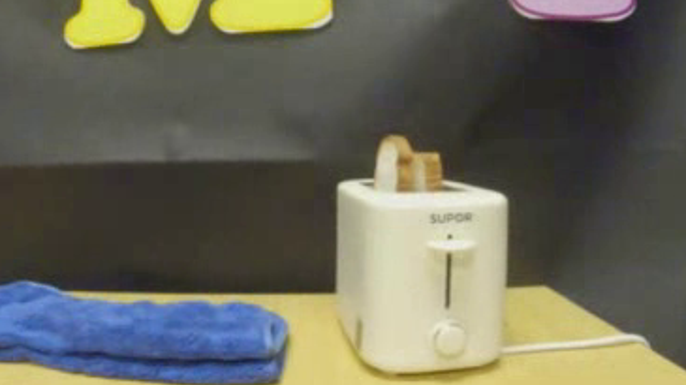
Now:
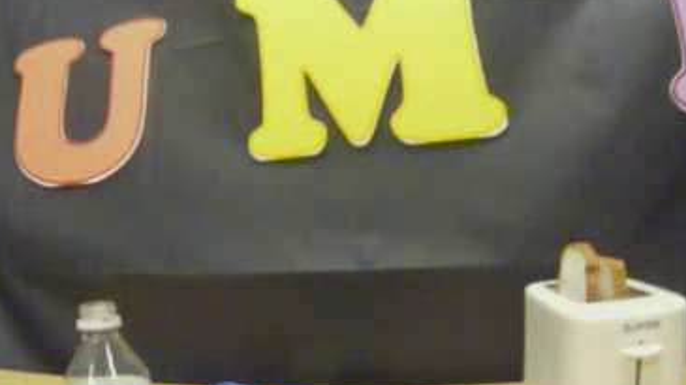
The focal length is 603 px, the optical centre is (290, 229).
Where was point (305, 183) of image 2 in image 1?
[119, 72]
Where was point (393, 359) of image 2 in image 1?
[198, 263]
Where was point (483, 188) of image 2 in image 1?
[302, 82]
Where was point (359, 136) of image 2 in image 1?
[177, 23]
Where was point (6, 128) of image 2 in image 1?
out of view
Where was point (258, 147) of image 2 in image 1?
[73, 34]
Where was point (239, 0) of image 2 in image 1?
out of view
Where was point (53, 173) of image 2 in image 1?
out of view
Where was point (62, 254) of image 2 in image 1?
out of view
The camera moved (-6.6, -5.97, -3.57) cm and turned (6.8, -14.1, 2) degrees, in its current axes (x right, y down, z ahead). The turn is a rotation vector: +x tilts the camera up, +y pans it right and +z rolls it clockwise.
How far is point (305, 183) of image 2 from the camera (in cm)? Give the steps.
In image 1: (119, 72)
Lens distortion: too large to triangulate
Depth ≈ 84.7 cm
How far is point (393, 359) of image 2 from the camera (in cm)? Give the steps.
In image 1: (198, 263)
Lens distortion: too large to triangulate
Depth ≈ 79.9 cm
